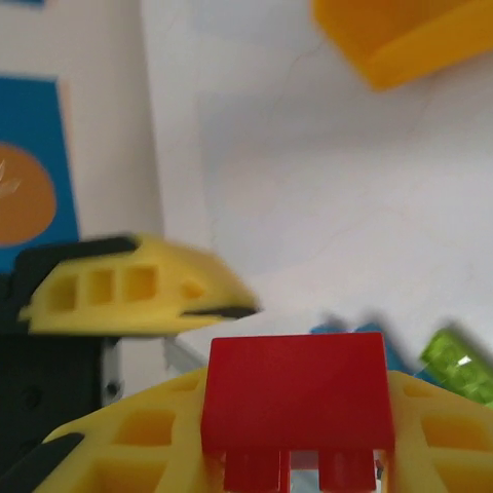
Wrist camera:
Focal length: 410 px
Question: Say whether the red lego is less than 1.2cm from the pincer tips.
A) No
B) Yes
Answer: A)

